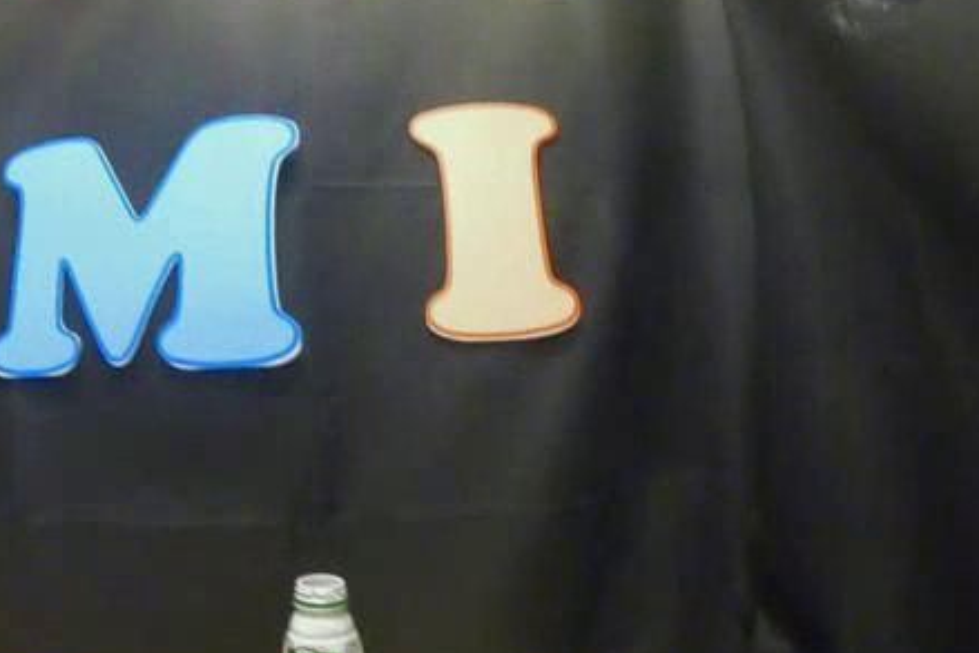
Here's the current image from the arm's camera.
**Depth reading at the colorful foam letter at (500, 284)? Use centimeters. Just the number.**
71.3

